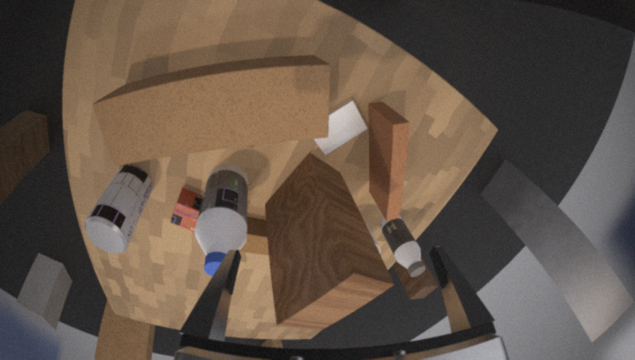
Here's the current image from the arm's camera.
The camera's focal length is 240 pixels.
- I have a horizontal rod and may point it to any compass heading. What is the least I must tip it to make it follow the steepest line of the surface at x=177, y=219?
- About 0°.
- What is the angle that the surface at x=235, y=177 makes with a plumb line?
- About 0°.
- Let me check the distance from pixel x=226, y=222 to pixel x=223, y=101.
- About 12.5 cm.
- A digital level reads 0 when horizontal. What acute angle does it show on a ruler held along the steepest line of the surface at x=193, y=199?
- About 90°.
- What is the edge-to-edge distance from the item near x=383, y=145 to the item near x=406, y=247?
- About 7.7 cm.
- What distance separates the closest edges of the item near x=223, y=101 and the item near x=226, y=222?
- About 6.4 cm.
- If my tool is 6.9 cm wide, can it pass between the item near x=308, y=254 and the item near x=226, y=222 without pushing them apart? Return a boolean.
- False
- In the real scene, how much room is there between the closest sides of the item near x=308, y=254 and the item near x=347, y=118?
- About 1.2 cm.
